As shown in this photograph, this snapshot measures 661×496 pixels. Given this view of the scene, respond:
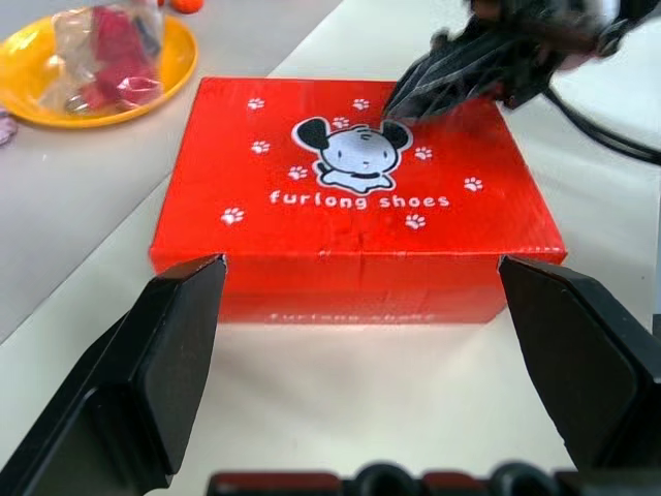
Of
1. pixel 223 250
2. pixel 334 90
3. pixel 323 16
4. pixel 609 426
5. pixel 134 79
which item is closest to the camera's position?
pixel 609 426

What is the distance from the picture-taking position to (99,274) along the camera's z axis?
27.7cm

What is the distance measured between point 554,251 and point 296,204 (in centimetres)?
13.1

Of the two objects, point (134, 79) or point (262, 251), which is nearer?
point (262, 251)

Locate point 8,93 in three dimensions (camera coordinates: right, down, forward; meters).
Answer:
(-0.275, -0.133, 0.344)

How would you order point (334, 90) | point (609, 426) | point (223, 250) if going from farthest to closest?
point (334, 90), point (223, 250), point (609, 426)

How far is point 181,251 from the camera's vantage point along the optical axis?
190 mm

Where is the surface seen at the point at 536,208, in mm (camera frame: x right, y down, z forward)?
(111, -22, 215)

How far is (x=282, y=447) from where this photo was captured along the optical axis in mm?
217

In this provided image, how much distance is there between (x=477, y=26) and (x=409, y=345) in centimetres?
17.8

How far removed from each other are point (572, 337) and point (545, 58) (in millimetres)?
162

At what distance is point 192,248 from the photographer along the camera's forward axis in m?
0.191

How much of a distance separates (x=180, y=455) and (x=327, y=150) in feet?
0.620

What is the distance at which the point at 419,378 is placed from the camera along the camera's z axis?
9.50 inches

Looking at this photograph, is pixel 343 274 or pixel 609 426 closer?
pixel 609 426

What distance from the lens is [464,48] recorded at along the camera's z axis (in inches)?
7.47

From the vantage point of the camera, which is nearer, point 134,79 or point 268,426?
point 268,426

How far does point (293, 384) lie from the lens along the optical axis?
0.237m

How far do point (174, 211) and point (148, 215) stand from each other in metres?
0.123

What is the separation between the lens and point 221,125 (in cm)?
24.0

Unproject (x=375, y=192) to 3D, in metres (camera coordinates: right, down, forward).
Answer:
(0.024, -0.030, 0.216)

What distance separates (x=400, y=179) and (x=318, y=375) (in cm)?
12.4

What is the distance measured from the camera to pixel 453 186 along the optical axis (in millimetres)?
221
